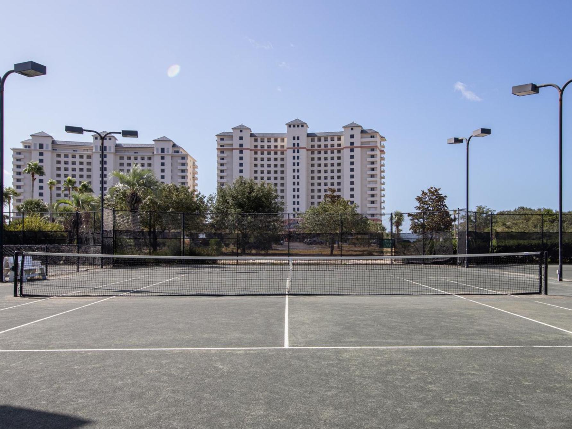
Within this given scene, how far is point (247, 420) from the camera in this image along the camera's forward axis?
4.30m

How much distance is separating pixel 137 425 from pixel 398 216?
29.3 m

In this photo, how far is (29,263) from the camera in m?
17.6

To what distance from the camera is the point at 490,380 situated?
555 centimetres

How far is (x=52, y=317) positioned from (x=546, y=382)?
28.4ft

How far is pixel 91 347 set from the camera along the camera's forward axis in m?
7.04

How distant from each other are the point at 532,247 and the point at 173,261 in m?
21.7

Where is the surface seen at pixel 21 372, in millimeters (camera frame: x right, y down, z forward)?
(-3153, 1882, 5762)

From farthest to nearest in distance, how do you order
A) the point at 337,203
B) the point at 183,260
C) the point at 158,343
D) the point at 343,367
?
1. the point at 337,203
2. the point at 183,260
3. the point at 158,343
4. the point at 343,367

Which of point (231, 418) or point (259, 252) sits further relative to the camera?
point (259, 252)

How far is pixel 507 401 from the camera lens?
15.9ft

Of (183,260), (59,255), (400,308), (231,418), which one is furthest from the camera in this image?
(183,260)

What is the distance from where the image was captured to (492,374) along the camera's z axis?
5796 millimetres

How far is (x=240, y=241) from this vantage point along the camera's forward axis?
29.9 m

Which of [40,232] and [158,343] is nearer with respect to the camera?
[158,343]

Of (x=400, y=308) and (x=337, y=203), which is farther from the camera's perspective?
(x=337, y=203)

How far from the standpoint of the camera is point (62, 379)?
18.0ft

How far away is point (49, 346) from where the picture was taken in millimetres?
7129

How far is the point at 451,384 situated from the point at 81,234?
27.4 m

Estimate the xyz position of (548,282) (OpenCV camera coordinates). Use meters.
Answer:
(9.77, 2.51, 18.18)

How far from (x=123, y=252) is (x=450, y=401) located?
24840mm

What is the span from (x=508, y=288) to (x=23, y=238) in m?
26.1

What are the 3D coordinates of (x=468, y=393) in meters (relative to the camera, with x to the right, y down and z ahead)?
(1.90, 1.86, 5.08)
